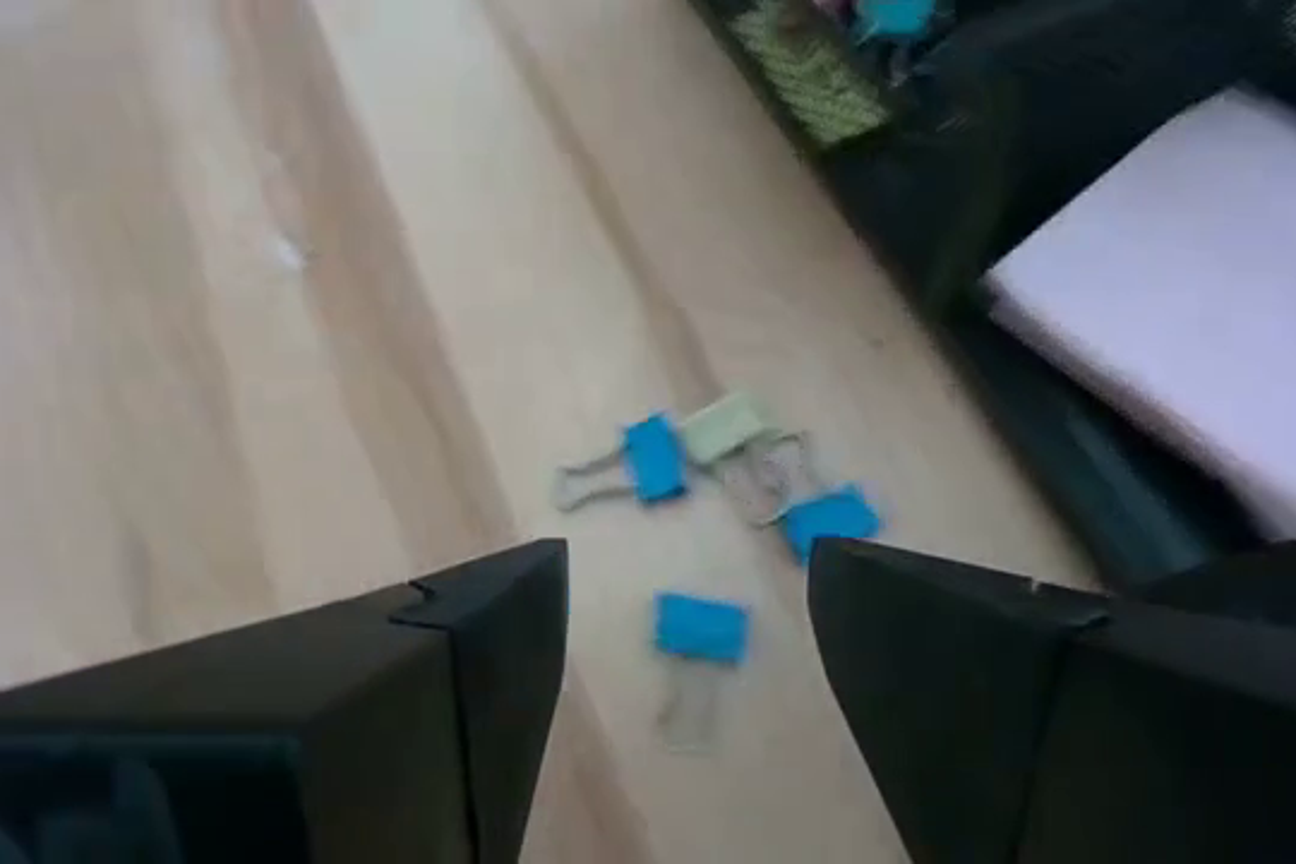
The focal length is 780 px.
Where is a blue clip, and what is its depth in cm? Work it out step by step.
Position in the image: (836, 514)
Opposite edges: (785, 539), (867, 507)
Apparent size = sqrt((867 - 785)**2 + (539 - 507)**2) = 88 px
Actual size ~ 1.6 cm
Distance from the camera = focal length * actual size / apparent size = 780 * 1.6 / 88 = 14.2 cm
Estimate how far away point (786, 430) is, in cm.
15.0
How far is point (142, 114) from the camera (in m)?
0.198
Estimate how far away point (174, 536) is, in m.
0.151
